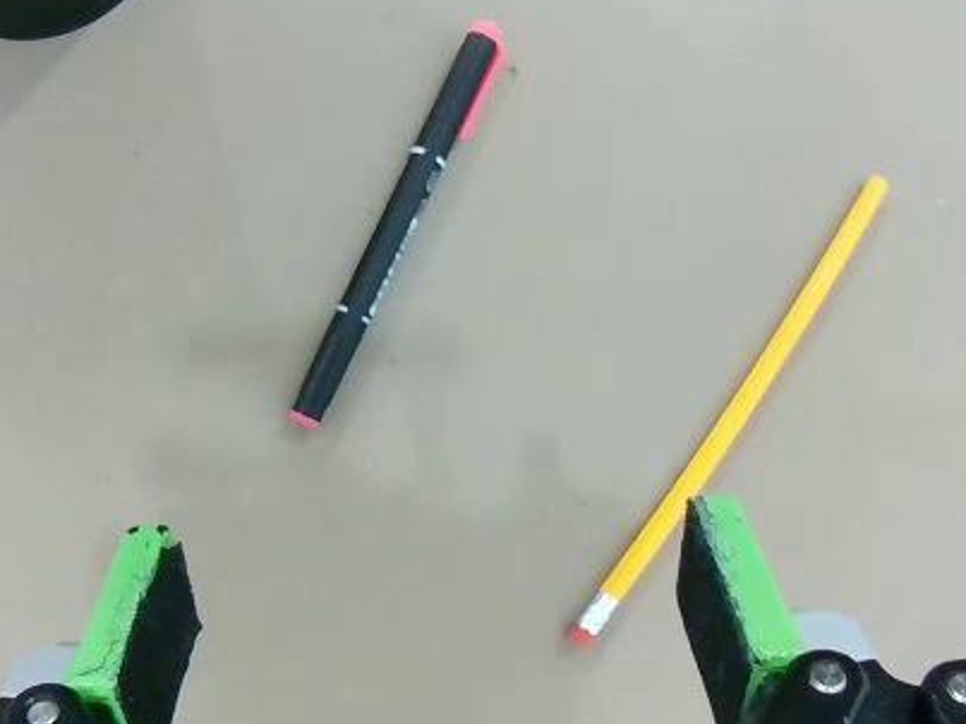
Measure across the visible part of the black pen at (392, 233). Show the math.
Real size ~ 13.1 cm
Edge pixels: (297, 424), (495, 29)
Size in pixels = sqrt((495 - 297)**2 + (424 - 29)**2) = 442 px
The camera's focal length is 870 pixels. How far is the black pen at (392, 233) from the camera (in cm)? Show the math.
Depth = focal length * real size / size in pixels = 870 * 13.1 / 442 = 25.8 cm
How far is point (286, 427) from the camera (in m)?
0.243
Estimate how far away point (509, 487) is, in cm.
25.0
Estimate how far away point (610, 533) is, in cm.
25.3
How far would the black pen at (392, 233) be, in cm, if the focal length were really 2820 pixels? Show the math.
Depth = focal length * real size / size in pixels = 2820 * 13.1 / 442 = 83.6 cm
